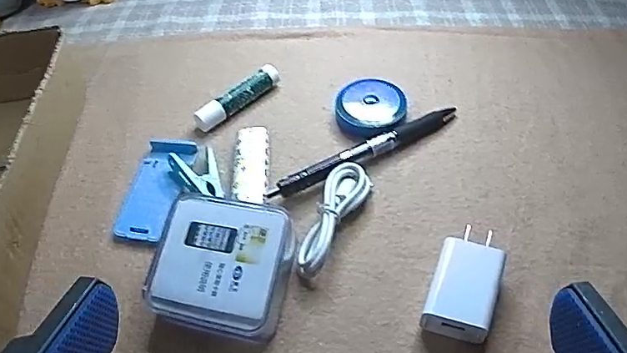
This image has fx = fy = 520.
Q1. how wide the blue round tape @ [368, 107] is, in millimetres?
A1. ~49 millimetres

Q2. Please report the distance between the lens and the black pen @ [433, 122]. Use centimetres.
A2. ~34.7 centimetres

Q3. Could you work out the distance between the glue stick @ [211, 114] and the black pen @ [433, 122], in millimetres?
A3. ~154 millimetres

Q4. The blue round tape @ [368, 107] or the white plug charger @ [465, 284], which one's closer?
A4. The white plug charger

